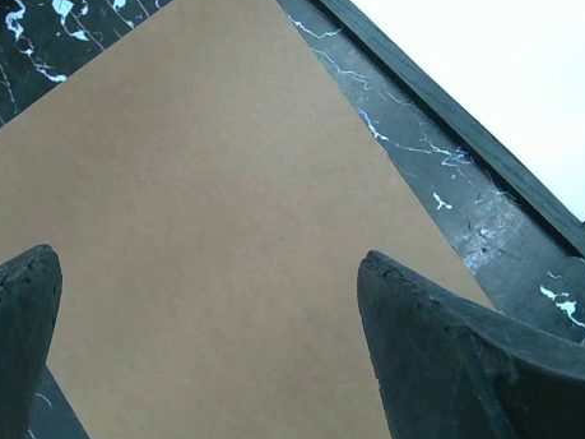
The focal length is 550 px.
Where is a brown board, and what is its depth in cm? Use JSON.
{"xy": [193, 169], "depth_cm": 41.6}
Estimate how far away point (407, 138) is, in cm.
39.2
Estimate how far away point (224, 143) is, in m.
0.413
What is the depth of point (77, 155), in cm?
43.2
